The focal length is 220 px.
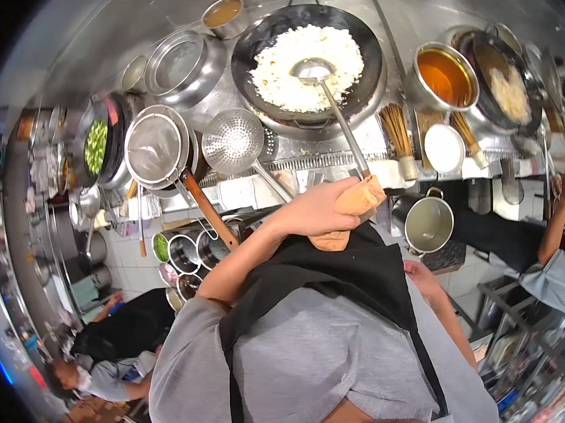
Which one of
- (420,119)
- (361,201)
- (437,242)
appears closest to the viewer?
(361,201)

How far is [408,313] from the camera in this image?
7.41 inches

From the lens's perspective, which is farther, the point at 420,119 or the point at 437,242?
the point at 437,242

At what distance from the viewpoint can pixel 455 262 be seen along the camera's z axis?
1375 mm

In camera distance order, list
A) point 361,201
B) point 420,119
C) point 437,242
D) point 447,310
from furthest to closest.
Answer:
point 437,242 > point 420,119 > point 447,310 > point 361,201

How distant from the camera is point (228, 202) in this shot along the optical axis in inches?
30.44

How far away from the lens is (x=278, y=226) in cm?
32.6

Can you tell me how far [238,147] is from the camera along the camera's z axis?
0.785 metres

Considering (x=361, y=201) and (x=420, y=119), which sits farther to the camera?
(x=420, y=119)

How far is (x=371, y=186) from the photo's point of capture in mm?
297

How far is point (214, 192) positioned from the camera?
2.675 ft

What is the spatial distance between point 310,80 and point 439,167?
0.512 metres

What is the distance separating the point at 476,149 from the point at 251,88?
0.832m

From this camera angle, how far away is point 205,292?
0.382 m

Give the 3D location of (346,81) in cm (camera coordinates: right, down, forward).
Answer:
(18.6, -40.3, 56.4)

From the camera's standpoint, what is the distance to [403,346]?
0.161 metres

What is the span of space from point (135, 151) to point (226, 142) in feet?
1.251

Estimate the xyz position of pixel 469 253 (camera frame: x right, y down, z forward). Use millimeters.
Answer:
(1565, 354, 1326)

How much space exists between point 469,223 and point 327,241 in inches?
67.61

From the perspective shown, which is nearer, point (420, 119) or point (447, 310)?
point (447, 310)

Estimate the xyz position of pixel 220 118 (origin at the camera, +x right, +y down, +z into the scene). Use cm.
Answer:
(-23.3, -33.8, 72.6)

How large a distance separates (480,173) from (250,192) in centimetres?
88.1

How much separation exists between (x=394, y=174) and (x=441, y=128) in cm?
23.9
